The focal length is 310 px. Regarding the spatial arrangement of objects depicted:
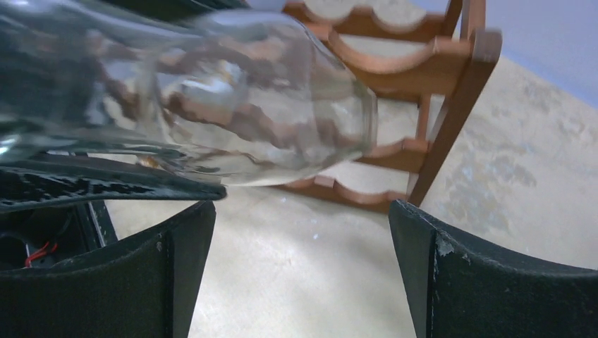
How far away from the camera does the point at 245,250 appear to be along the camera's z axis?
1.339ft

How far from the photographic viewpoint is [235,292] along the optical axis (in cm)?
38.1

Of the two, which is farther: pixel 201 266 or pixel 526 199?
pixel 526 199

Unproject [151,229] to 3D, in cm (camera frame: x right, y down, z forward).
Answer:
(-5.3, 1.9, 10.4)

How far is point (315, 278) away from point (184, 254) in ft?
0.960

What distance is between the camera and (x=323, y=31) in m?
0.214

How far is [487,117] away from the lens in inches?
18.98

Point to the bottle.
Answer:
(260,134)

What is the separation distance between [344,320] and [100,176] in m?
0.331

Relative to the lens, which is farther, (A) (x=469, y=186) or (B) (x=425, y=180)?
(A) (x=469, y=186)

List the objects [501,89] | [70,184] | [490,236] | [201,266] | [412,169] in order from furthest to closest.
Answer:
[501,89] > [490,236] > [412,169] > [201,266] > [70,184]

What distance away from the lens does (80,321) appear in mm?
62

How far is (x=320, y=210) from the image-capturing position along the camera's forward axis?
0.427 m

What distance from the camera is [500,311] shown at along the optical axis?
0.067 meters

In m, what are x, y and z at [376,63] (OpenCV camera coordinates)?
(0.052, -0.080, 0.220)

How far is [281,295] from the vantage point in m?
0.375

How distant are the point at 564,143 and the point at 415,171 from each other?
309mm

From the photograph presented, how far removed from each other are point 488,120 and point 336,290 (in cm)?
35.5
